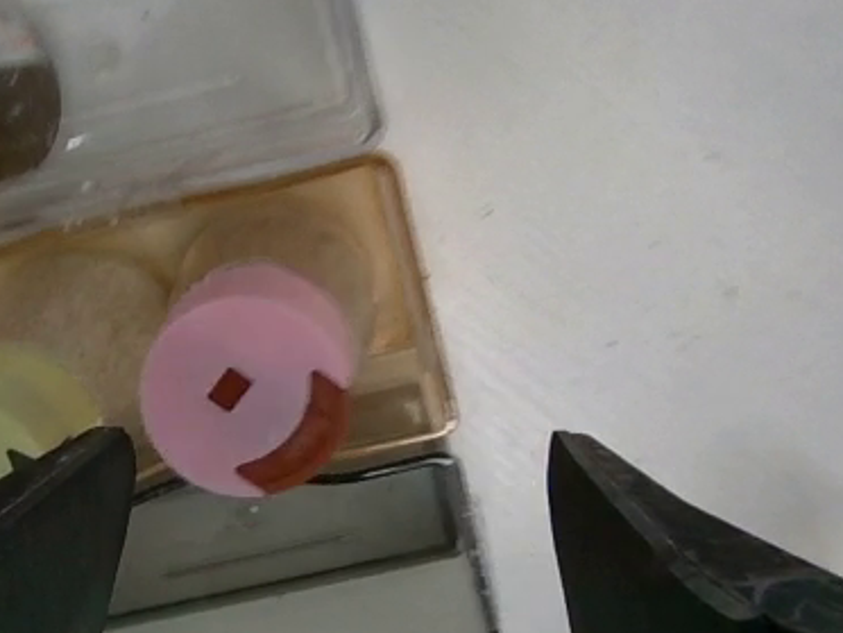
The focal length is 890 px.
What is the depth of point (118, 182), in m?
0.29
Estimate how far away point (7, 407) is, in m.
0.20
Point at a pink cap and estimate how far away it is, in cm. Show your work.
Pixel: (252, 361)
Endpoints: (228, 492), (267, 264)
Span in the image = √((267 - 228)² + (492 - 264)²) = 231 px
True span ≈ 5.3 cm
Distance = focal length × true span / span in the image = 890 × 5.3 / 231 = 20.4 cm
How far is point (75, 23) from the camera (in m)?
0.27
